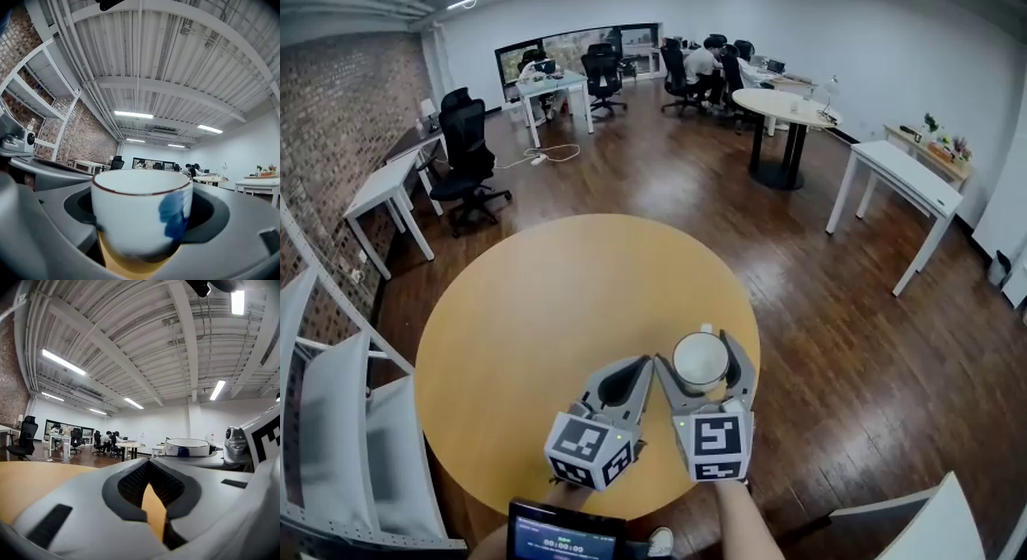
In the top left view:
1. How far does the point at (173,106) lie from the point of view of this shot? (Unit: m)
approx. 2.375 m
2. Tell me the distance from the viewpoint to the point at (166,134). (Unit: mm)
approx. 3679 mm
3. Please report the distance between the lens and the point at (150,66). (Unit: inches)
approx. 53.2 in
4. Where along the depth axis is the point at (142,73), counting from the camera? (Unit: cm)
approx. 152.5 cm
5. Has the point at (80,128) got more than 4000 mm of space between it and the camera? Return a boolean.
false
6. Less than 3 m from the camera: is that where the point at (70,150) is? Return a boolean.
true
